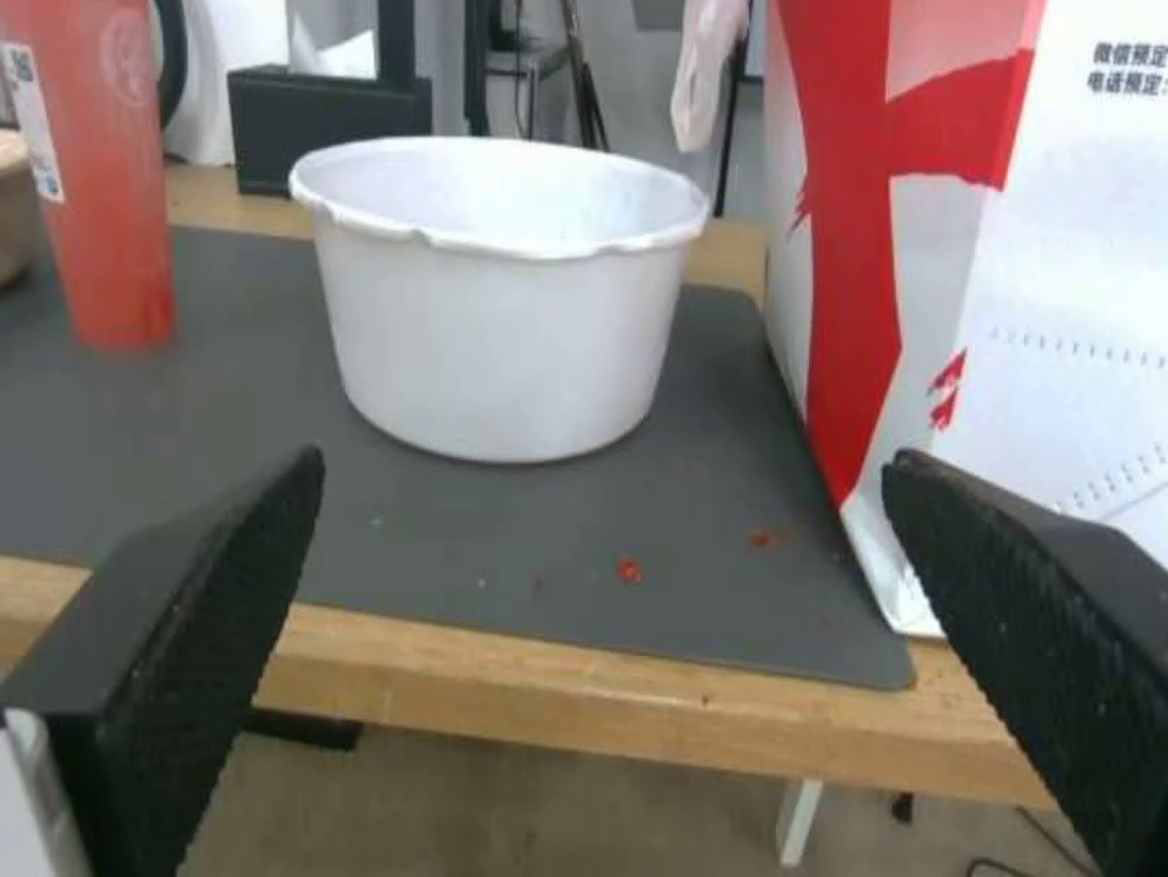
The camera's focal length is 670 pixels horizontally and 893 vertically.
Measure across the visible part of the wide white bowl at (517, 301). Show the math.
Physical size ≈ 17.6 cm
Opposite edges: (323, 290), (673, 311)
Apparent size = √((673 − 323)² + (311 − 290)²) = 351 px
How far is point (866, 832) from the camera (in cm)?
118.4
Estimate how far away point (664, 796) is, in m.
1.206
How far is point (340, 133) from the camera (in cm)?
72.8
